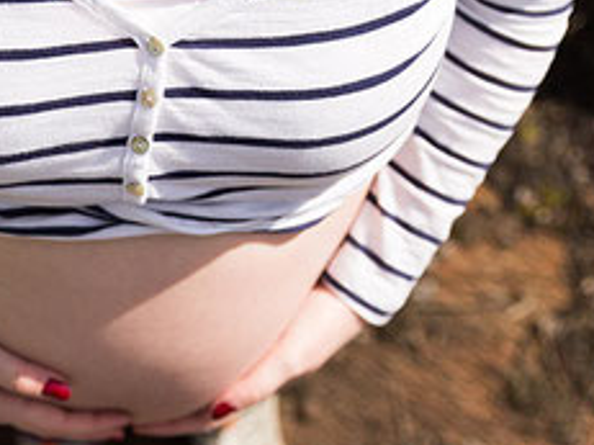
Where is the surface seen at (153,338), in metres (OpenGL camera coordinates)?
(-0.15, -0.12, -1.35)

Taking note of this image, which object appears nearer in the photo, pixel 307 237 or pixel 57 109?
pixel 57 109

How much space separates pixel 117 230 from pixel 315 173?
0.62 ft

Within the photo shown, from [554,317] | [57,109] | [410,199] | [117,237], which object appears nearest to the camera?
[57,109]

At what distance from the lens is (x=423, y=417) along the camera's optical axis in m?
2.30

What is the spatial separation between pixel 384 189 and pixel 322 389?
88cm

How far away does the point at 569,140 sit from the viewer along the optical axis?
2.52m

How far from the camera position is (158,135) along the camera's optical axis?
3.45 feet

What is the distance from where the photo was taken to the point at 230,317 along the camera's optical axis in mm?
1387

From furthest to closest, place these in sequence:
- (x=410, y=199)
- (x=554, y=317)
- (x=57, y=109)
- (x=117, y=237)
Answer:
(x=554, y=317), (x=410, y=199), (x=117, y=237), (x=57, y=109)

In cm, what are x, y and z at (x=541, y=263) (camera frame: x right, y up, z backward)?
(44, -8, -244)

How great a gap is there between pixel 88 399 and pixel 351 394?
0.88 metres

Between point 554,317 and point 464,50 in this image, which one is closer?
point 464,50

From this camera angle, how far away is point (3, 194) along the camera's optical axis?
1.11m

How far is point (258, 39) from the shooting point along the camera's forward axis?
102 cm

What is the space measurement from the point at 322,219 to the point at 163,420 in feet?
1.35

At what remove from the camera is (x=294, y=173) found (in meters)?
1.15

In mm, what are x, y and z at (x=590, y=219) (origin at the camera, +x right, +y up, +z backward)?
(532, 4, -2479)

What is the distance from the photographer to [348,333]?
1564mm

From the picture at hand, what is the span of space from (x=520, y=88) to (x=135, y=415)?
0.58 m

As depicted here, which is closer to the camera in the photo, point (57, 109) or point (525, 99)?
point (57, 109)

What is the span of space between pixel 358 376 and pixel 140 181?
1268 mm

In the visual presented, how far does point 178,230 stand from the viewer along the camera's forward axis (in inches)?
47.8
